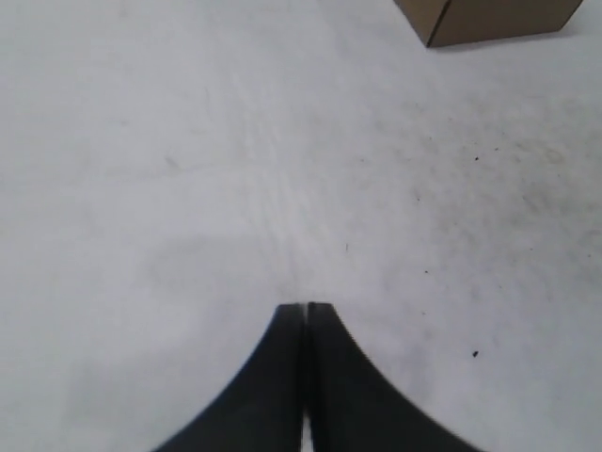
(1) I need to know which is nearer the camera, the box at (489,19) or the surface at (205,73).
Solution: The surface at (205,73)
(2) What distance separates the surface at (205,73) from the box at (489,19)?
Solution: 23.9 centimetres
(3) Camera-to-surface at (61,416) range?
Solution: 20.6 centimetres
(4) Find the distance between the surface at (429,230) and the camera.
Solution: 28.8 centimetres
